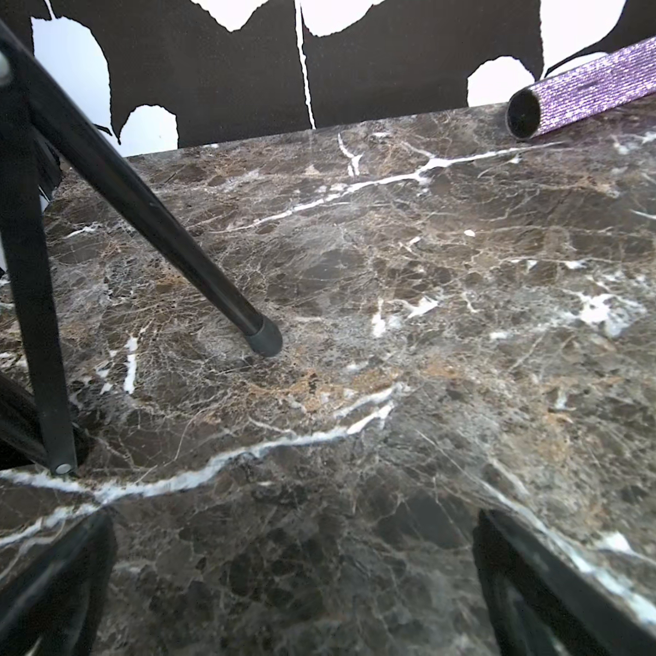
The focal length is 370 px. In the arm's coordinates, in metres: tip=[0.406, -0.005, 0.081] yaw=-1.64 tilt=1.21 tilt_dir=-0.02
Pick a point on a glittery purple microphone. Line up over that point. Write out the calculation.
Glittery purple microphone: pixel (624, 74)
Spot straight below the gripper: (310, 578)
Gap right in the image ≈ 0.267 m
Gap up in the image ≈ 0.307 m
Image right, in the arm's axes = (cos(yaw), sin(yaw)) = (cos(-1.64), sin(-1.64)) = (-0.069, -0.998)
Image up, in the arm's axes = (-sin(yaw), cos(yaw)) = (0.998, -0.069)
Move = gap right * image right + gap up * image up = 0.267 * (-0.069, -0.998) + 0.307 * (0.998, -0.069) = (0.288, -0.288) m
Target = tip + move = (0.406, -0.005) + (0.288, -0.288) = (0.694, -0.293) m
Distance to move = sqrt(0.288^2 + (-0.288)^2) = 0.407 m
Already lined up (within 0.02 m)? 0.407 >= 0.02, so no
